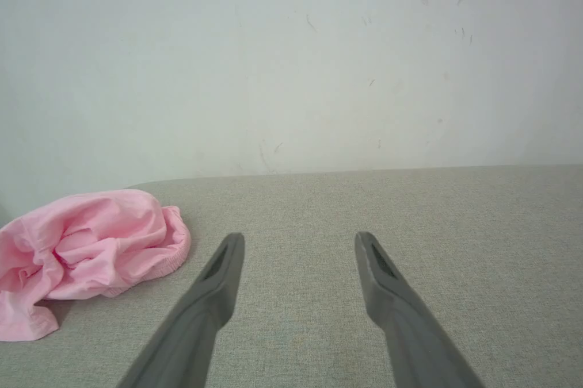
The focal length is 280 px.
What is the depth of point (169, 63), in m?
0.528
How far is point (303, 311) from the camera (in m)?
0.250
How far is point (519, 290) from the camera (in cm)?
25.5
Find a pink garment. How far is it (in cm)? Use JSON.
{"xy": [101, 242], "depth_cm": 26.2}
